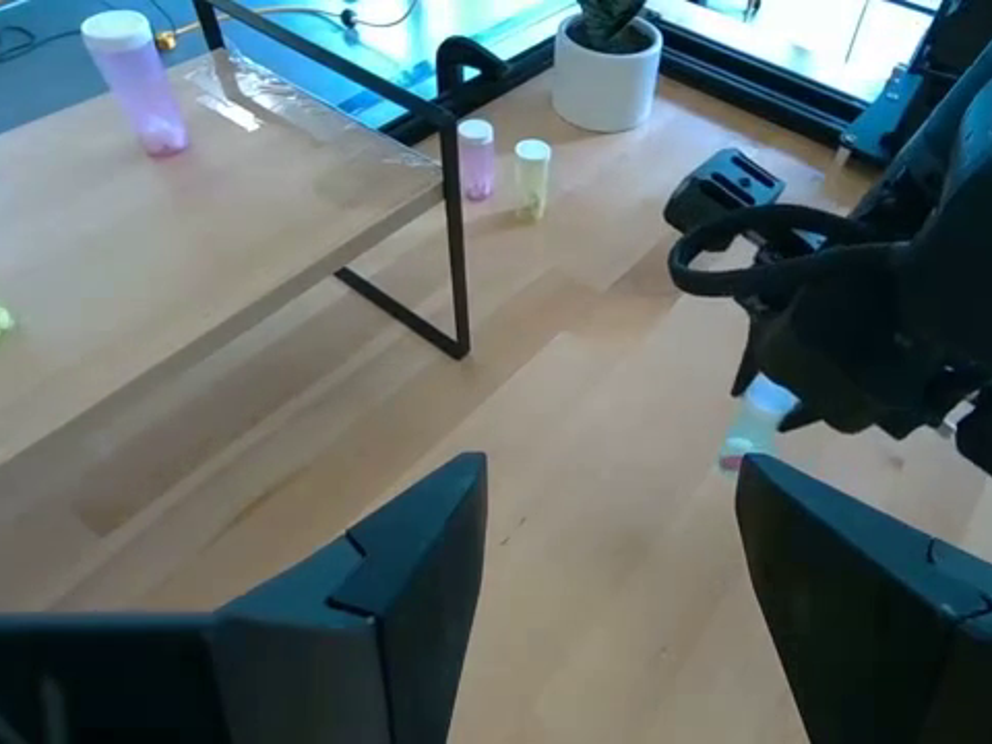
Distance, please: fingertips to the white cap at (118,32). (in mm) roughly 329 mm
